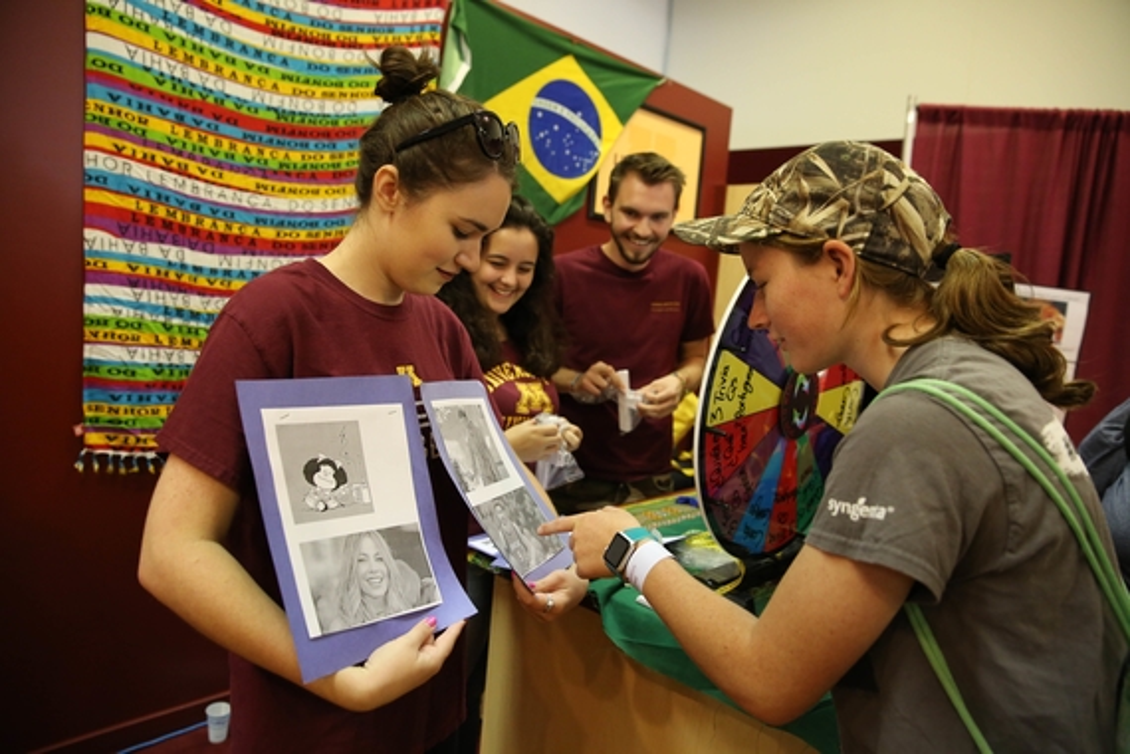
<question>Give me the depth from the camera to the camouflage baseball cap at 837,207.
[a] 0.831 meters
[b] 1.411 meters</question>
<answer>a</answer>
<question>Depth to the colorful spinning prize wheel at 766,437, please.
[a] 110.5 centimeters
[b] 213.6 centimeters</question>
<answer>a</answer>
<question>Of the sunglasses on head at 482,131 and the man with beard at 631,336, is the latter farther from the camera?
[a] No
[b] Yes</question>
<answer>b</answer>
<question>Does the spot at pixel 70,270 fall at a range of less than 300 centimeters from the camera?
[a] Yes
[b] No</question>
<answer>a</answer>
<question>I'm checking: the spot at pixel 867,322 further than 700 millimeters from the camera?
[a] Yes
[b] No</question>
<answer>a</answer>
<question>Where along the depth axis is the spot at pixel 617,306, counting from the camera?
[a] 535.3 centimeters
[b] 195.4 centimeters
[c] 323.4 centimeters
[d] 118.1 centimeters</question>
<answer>b</answer>
